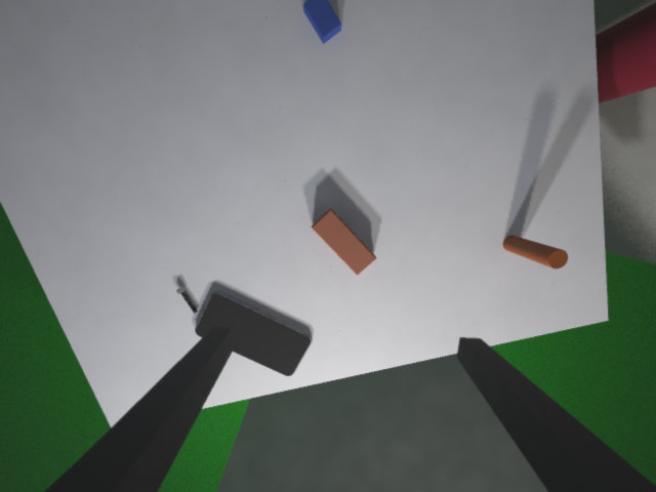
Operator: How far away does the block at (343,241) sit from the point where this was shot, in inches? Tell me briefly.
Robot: The range from the camera to the block at (343,241) is 13.0 inches.
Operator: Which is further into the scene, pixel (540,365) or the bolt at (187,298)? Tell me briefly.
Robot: Of pixel (540,365) and the bolt at (187,298), the one sitting further away is pixel (540,365).
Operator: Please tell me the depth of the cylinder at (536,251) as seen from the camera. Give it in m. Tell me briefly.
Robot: The camera is separated from the cylinder at (536,251) by 0.298 metres.
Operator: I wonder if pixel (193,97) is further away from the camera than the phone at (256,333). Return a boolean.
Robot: False
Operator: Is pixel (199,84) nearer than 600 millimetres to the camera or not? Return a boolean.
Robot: True
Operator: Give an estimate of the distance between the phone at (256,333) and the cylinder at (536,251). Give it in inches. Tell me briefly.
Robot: The phone at (256,333) and the cylinder at (536,251) are 13.1 inches apart.
